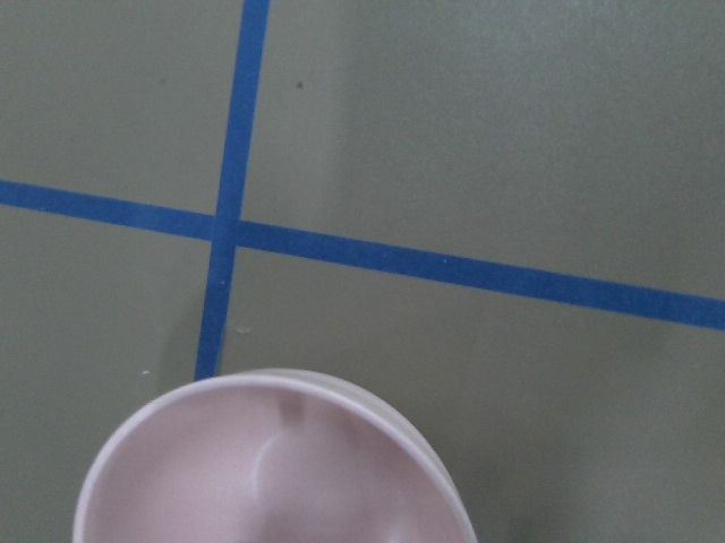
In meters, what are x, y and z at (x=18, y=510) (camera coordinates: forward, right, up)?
(0.227, -0.151, -0.106)

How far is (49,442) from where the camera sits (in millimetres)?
222

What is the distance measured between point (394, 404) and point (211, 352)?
74 mm

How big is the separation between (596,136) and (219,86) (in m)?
0.14

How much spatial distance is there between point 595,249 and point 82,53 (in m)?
0.21

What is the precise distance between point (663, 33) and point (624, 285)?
3.27 inches

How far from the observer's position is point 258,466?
0.20 m

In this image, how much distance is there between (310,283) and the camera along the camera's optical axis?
0.20 metres

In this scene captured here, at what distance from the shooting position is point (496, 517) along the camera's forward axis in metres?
0.19

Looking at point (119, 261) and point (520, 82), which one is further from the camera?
point (119, 261)

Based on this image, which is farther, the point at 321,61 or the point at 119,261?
the point at 119,261

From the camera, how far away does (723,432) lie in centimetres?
17.7

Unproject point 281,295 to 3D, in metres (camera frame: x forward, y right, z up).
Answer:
(0.198, -0.031, -0.010)

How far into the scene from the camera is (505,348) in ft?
0.61

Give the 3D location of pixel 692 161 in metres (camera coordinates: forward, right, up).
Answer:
(0.171, 0.108, 0.036)

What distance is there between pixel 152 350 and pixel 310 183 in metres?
0.09

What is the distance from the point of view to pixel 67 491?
8.75 inches

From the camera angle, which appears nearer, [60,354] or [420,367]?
[420,367]

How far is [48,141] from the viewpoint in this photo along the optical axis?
20.9cm

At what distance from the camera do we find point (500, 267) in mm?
183
